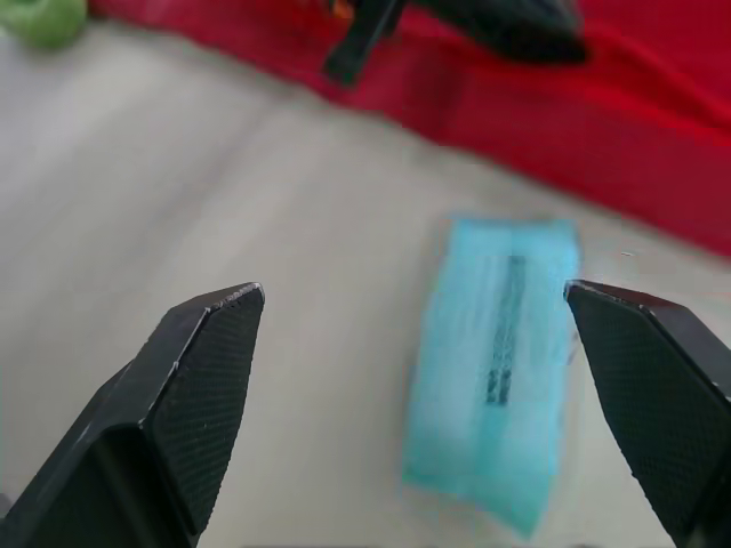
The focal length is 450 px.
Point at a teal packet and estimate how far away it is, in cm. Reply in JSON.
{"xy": [483, 440], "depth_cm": 14.3}
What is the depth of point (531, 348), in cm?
15.4
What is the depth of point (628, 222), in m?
0.171
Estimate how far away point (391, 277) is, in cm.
17.7
